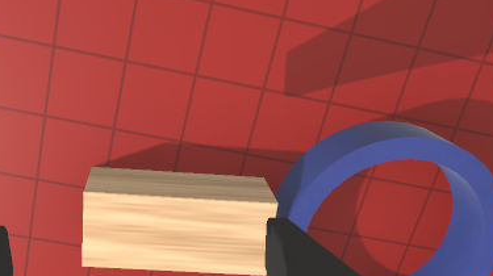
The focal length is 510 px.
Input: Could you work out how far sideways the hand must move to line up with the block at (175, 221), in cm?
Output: right by 1.1cm
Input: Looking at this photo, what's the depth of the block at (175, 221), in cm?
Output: approx. 19.8cm
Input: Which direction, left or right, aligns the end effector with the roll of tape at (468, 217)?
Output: right
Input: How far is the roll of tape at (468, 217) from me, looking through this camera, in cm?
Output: approx. 22.0cm
